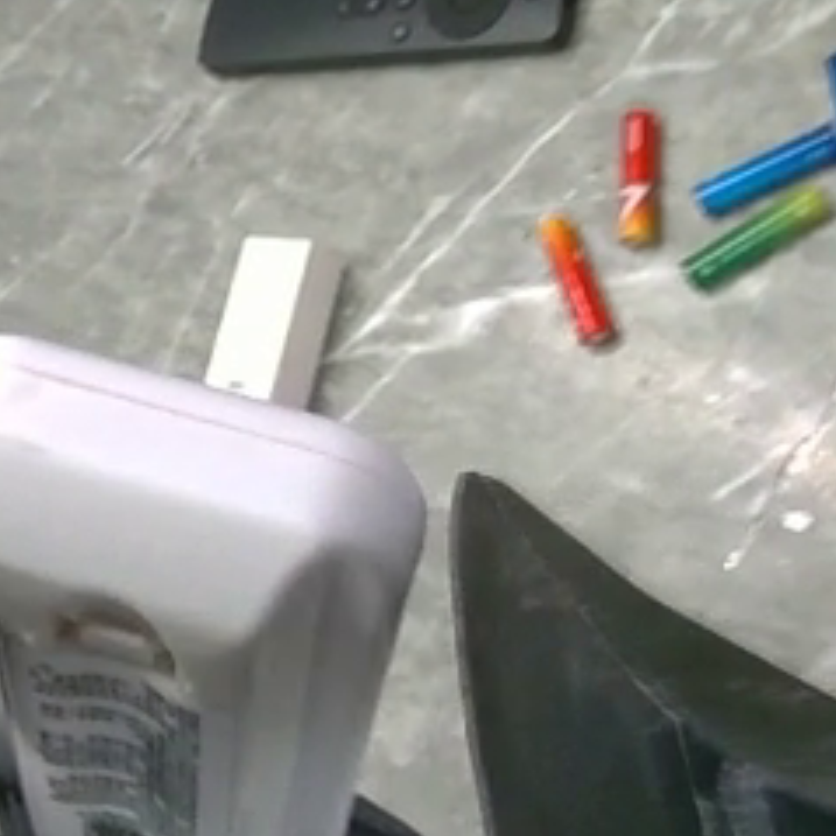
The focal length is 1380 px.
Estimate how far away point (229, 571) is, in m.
0.119
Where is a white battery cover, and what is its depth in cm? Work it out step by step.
Position in the image: (278, 323)
Edge pixels: (226, 303), (327, 332)
Span in pixels = √((327 - 226)² + (332 - 303)²) = 105 px
Physical span ≈ 3.6 cm
Distance from the camera = focal length · physical span / span in pixels = 1380 · 3.6 / 105 = 47.3 cm
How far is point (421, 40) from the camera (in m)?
0.483
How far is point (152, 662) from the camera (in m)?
0.131
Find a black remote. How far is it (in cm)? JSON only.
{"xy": [390, 8], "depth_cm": 49.5}
